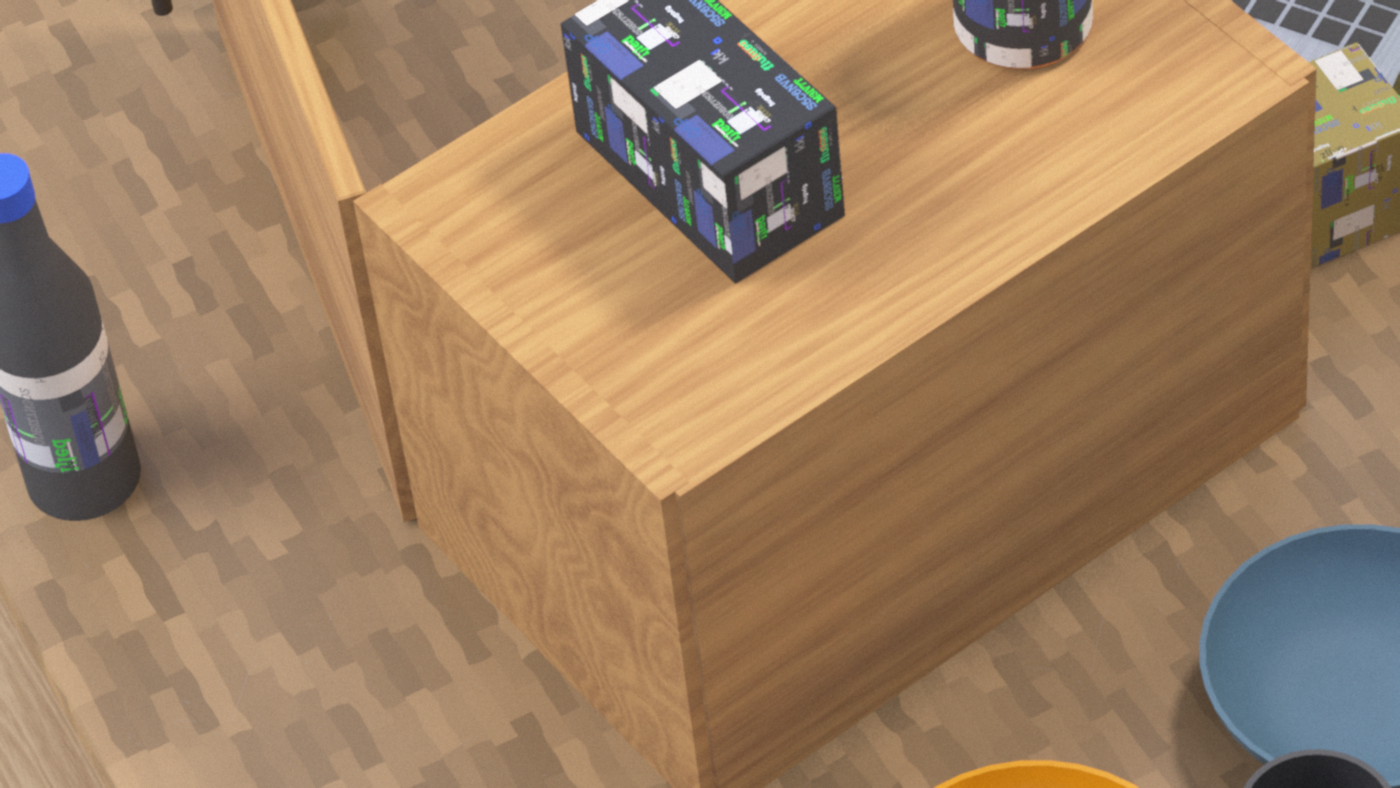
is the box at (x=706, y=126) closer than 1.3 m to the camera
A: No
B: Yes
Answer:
A: No
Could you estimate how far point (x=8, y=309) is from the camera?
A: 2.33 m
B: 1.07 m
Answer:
A: 2.33 m
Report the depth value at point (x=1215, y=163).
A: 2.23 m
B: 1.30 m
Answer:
A: 2.23 m
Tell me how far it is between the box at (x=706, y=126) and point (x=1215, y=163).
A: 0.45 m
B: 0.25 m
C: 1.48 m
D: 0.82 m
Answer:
B: 0.25 m
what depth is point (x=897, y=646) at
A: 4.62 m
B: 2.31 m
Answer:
B: 2.31 m
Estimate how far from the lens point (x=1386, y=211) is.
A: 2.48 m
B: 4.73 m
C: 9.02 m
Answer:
A: 2.48 m
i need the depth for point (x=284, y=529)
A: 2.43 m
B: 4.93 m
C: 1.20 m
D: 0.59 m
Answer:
A: 2.43 m
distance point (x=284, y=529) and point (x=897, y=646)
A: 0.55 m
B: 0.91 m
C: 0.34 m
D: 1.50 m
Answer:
C: 0.34 m
